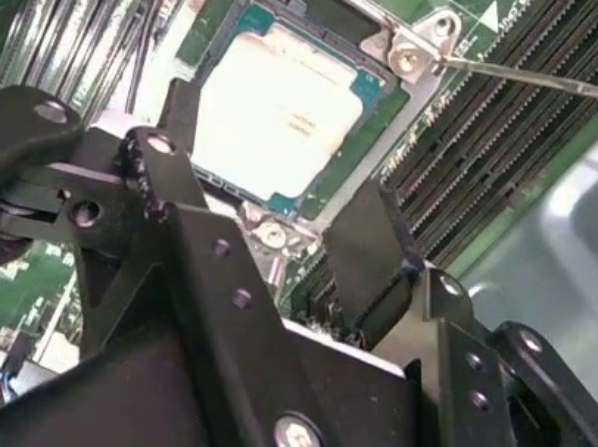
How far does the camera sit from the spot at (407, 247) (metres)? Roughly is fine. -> 0.13 m, roughly.
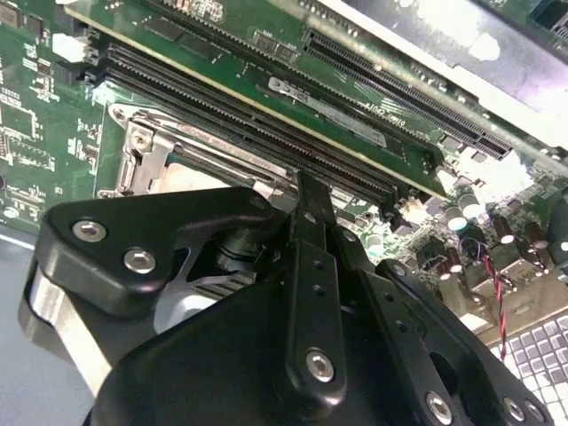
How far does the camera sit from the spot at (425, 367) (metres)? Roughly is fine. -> 0.07 m, roughly.
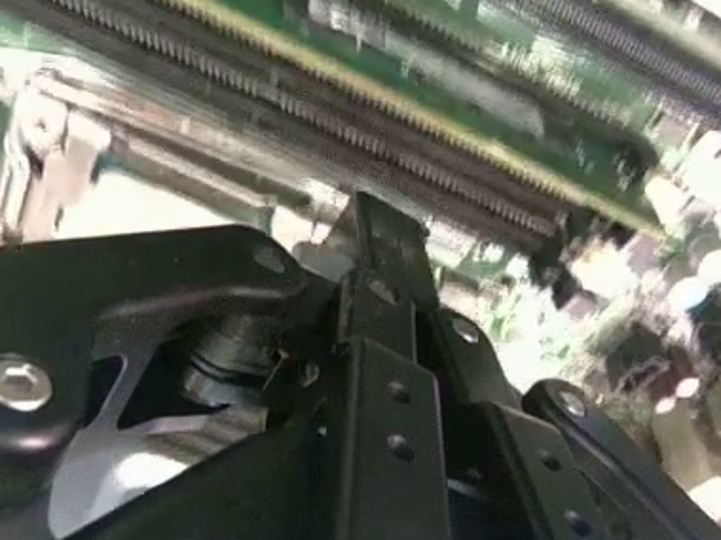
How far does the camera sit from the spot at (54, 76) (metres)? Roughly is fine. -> 0.16 m, roughly.
